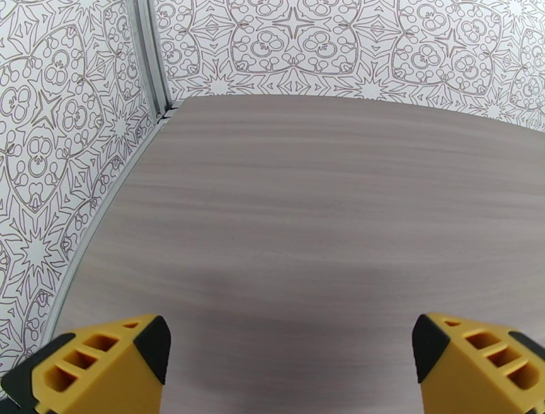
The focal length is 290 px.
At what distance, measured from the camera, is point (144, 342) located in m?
0.07

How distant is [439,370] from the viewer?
0.07 meters

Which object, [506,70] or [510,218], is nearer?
[510,218]

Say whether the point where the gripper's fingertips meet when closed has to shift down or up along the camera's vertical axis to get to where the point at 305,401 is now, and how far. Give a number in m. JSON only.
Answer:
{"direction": "down", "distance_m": 0.076}

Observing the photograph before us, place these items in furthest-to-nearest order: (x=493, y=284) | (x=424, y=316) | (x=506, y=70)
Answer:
1. (x=506, y=70)
2. (x=493, y=284)
3. (x=424, y=316)

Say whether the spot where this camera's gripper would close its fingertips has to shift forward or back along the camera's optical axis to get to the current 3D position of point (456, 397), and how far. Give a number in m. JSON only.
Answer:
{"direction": "back", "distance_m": 0.036}

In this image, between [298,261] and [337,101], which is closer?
[298,261]

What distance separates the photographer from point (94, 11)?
23.6 cm

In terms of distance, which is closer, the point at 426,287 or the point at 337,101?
the point at 426,287

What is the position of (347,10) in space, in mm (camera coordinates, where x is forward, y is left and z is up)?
(322, -91, 265)

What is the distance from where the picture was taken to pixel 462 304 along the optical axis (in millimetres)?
181

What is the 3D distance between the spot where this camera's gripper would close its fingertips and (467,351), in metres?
0.06

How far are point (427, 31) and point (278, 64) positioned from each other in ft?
0.77

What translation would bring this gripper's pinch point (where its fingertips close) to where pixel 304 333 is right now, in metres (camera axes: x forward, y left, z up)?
(0.087, -0.012, -0.041)

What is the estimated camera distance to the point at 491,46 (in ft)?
1.00

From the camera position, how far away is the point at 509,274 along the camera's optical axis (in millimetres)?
193

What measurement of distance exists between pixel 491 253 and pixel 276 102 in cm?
34.4

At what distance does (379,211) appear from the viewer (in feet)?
0.83

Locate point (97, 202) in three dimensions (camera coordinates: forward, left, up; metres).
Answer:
(0.313, 0.242, -0.002)

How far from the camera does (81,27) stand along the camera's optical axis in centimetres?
22.5

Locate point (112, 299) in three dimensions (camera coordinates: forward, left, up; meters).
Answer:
(0.191, 0.139, -0.080)

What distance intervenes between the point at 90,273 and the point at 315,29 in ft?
1.32

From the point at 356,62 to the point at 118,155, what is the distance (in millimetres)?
372

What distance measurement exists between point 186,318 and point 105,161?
0.858 ft

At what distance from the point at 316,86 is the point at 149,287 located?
0.36 meters

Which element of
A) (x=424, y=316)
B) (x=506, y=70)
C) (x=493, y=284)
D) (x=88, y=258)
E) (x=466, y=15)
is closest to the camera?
(x=424, y=316)

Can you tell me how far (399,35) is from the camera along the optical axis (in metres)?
0.34
